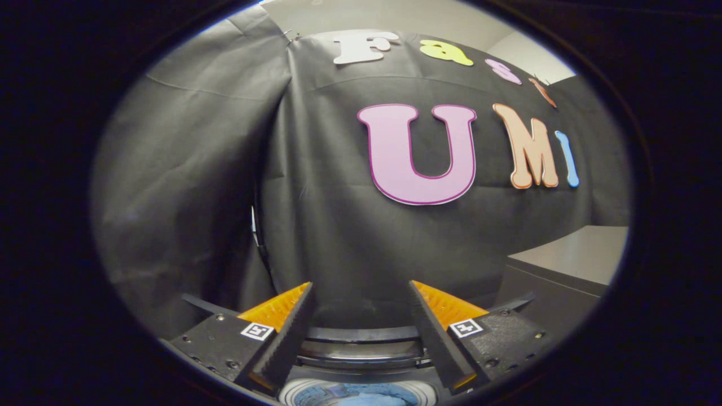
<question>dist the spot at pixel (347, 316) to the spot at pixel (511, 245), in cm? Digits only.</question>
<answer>53.0</answer>
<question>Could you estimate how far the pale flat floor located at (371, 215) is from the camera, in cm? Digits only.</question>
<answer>Pale flat floor not visible</answer>
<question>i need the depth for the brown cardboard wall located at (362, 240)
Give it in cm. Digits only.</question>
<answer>Not in view</answer>
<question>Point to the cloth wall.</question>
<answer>(338, 225)</answer>
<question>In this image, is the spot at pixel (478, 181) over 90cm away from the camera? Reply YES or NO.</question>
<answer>NO</answer>
